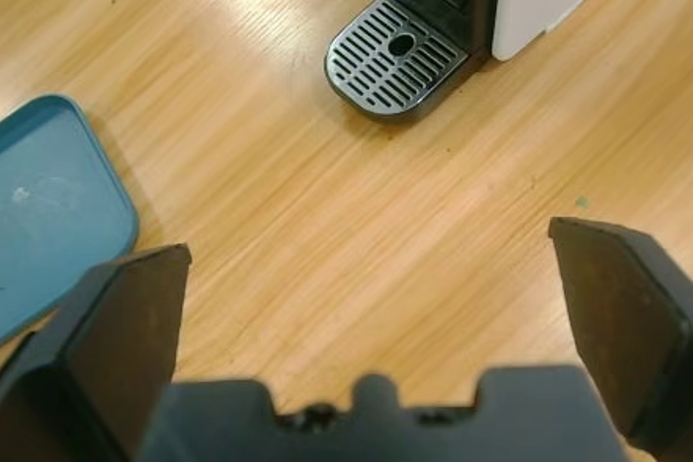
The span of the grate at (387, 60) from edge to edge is 3.0 in.
